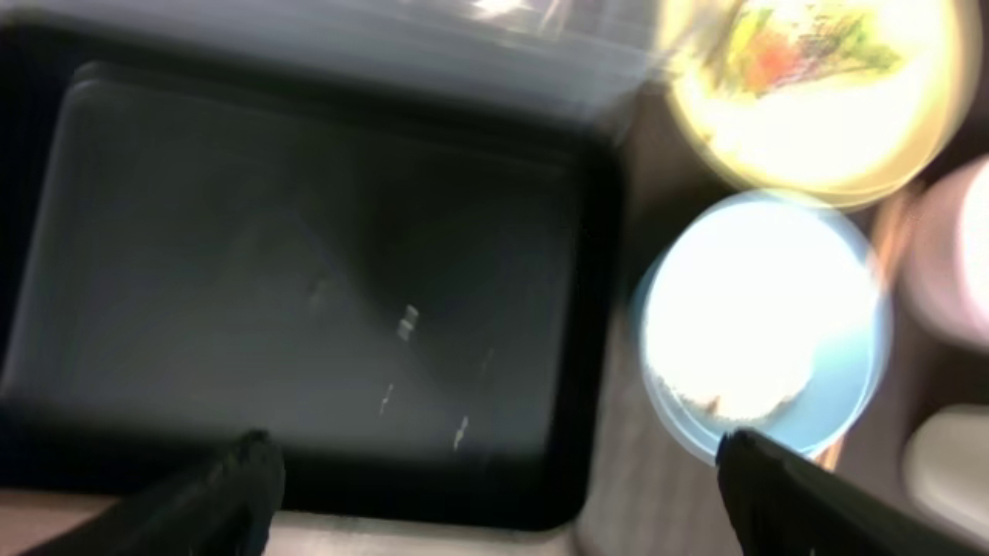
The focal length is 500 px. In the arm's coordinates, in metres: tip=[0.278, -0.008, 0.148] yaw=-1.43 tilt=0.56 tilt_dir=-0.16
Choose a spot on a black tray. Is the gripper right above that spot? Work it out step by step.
Black tray: pixel (258, 210)
Spot straight below the gripper: (439, 370)
Error right in the image ≈ -0.086 m
Error up in the image ≈ 0.076 m
Image right, in the arm's axes = (cos(yaw), sin(yaw)) = (cos(-1.43), sin(-1.43)) = (0.140, -0.990)
Image up, in the arm's axes = (-sin(yaw), cos(yaw)) = (0.990, 0.140)
Move = error right · image right + error up · image up = -0.086 · (0.140, -0.990) + 0.076 · (0.990, 0.140) = (0.063, 0.096) m
Target = tip + move = (0.278, -0.008) + (0.063, 0.096) = (0.341, 0.088) m
Distance to move = √(0.063² + 0.096²) = 0.115 m
Lined up (within 0.02 m)? 0.115 ≥ 0.02, so no
